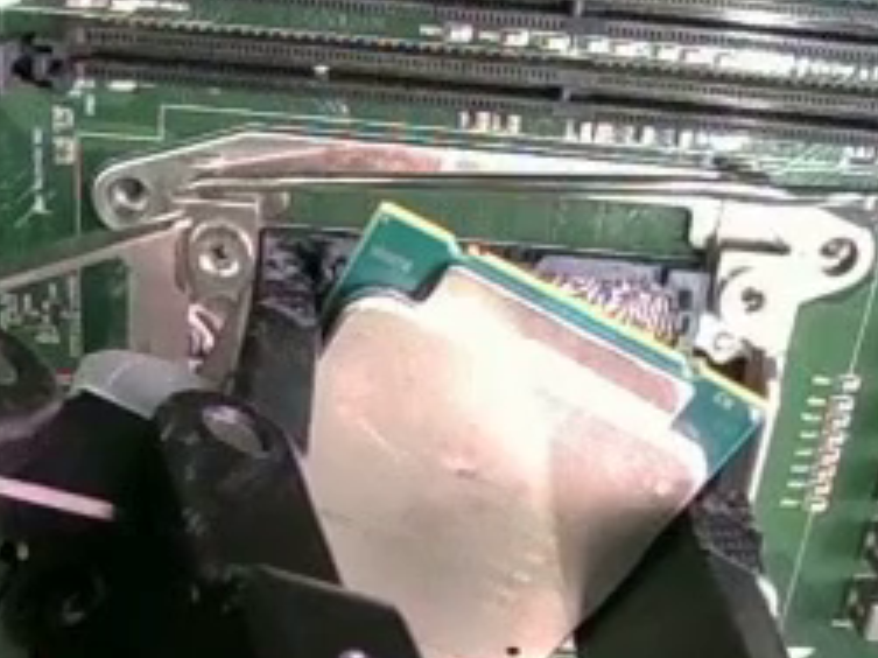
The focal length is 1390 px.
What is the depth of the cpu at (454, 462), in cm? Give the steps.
Physical span ≈ 3.9 cm
Opposite edges: (316, 389), (638, 559)
Apparent span = √((638 − 316)² + (559 − 389)²) = 364 px
Depth = focal length × physical span / apparent span = 1390 × 3.9 / 364 = 14.9 cm
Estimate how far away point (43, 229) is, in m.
0.182
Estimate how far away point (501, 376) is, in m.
0.140
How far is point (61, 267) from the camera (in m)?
0.158
